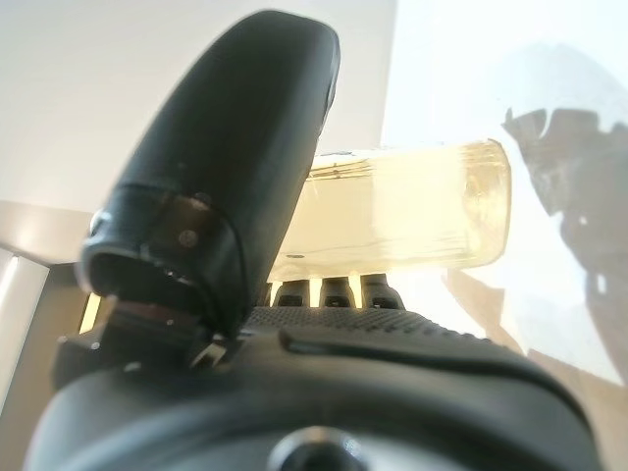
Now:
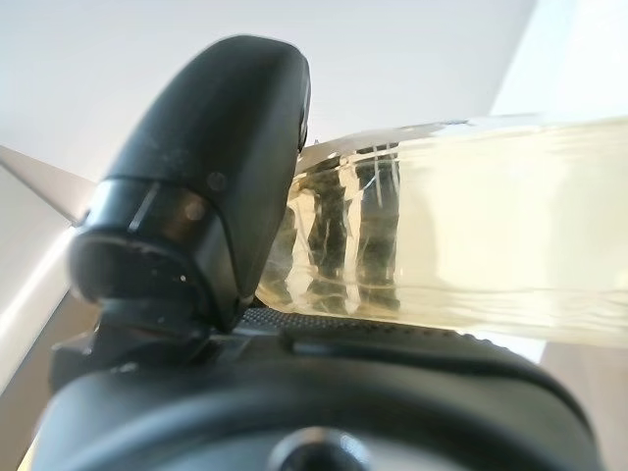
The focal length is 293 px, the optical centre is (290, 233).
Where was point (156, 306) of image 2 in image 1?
on the gripper
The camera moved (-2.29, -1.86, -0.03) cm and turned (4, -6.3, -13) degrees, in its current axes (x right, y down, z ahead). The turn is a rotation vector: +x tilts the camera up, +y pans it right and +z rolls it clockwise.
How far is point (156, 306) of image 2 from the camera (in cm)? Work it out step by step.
Match in image 1: it moves with the camera, so can't triangulate
Estimated depth ≈ 5.3 cm
